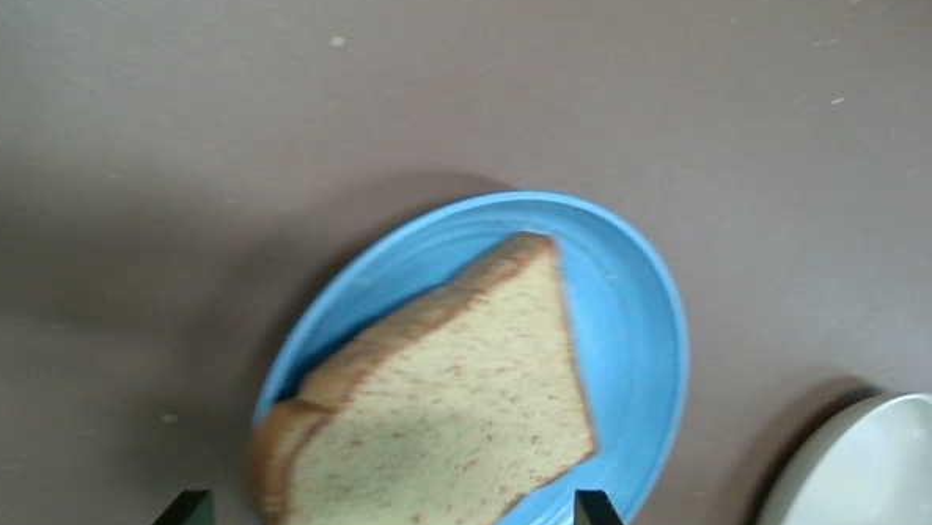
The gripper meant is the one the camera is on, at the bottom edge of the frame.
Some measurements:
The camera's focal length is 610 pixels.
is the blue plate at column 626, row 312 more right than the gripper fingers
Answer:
Yes
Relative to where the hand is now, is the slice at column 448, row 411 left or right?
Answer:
right
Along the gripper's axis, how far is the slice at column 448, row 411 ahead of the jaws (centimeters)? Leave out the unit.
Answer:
6.0
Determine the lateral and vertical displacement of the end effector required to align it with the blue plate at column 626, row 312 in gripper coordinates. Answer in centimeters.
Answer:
9.8 right and 3.4 up
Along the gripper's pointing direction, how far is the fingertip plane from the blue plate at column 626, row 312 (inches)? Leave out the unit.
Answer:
4.6
